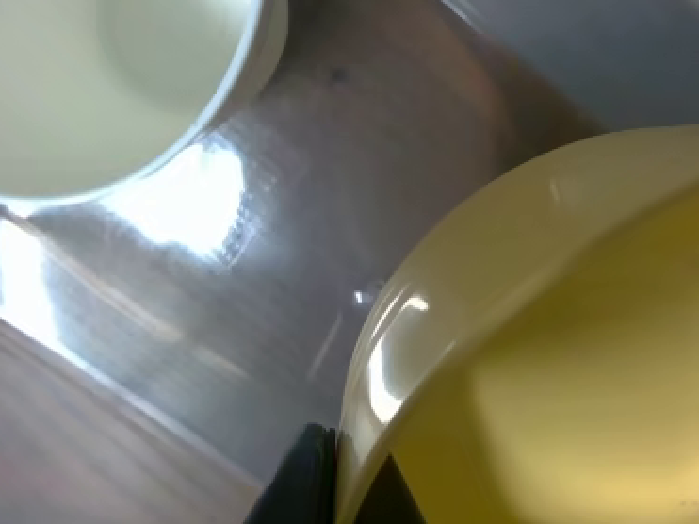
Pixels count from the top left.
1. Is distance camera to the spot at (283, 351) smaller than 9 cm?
no
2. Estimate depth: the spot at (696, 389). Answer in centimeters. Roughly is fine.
14
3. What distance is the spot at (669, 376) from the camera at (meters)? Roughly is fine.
0.14
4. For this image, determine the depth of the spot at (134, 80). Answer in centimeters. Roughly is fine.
16
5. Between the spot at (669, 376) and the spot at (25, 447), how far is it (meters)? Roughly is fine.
0.20
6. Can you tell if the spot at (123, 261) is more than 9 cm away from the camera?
yes
